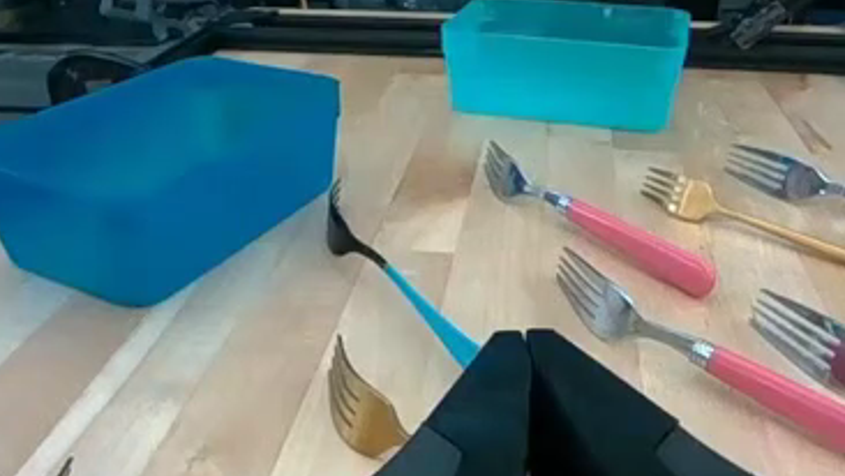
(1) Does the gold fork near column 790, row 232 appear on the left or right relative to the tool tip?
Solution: Right
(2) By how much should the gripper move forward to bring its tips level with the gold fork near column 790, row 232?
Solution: 12.0 inches
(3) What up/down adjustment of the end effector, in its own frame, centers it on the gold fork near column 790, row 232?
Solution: Down: 3.6 inches
